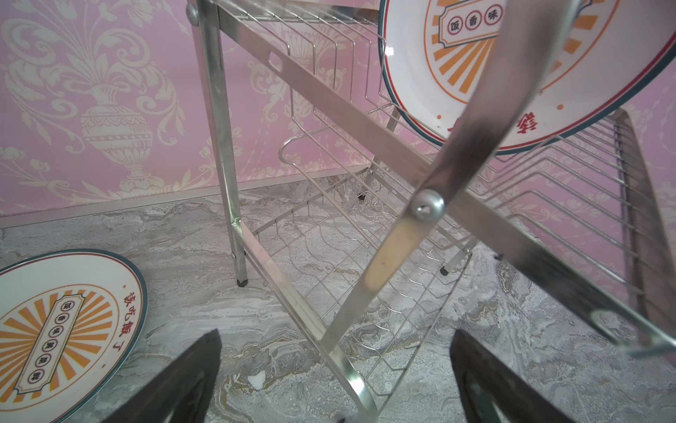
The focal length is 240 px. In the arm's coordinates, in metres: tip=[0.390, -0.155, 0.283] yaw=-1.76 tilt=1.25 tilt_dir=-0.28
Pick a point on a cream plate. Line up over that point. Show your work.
Cream plate: at (440, 36)
Spot straight below the gripper: (280, 416)
Error right in the image ≈ 0.083 m
Error up in the image ≈ 0.230 m
Image right, in the arm's axes = (cos(yaw), sin(yaw)) = (cos(-1.76), sin(-1.76)) = (-0.188, -0.982)
Image up, in the arm's axes = (-sin(yaw), cos(yaw)) = (0.982, -0.188)
Move = error right × image right + error up × image up = 0.083 × (-0.188, -0.982) + 0.230 × (0.982, -0.188) = (0.210, -0.125) m
Goal = tip + move = (0.390, -0.155) + (0.210, -0.125) = (0.600, -0.280) m
Length of the move = √(0.210² + (-0.125)²) = 0.244 m
Lined up before the move (within 0.02 m)? 0.244 ≥ 0.02, so no
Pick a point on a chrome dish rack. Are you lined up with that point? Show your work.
Chrome dish rack: at (311, 251)
Spot straight below the gripper: (280, 416)
Error right in the image ≈ 0.021 m
Error up in the image ≈ 0.221 m
Image right, in the arm's axes = (cos(yaw), sin(yaw)) = (cos(-1.76), sin(-1.76)) = (-0.188, -0.982)
Image up, in the arm's axes = (-sin(yaw), cos(yaw)) = (0.982, -0.188)
Move = error right × image right + error up × image up = 0.021 × (-0.188, -0.982) + 0.221 × (0.982, -0.188) = (0.213, -0.062) m
Goal = tip + move = (0.390, -0.155) + (0.213, -0.062) = (0.603, -0.217) m
Length of the move = √(0.213² + (-0.062)²) = 0.222 m
Lined up (within 0.02 m)? 0.222 ≥ 0.02, so no
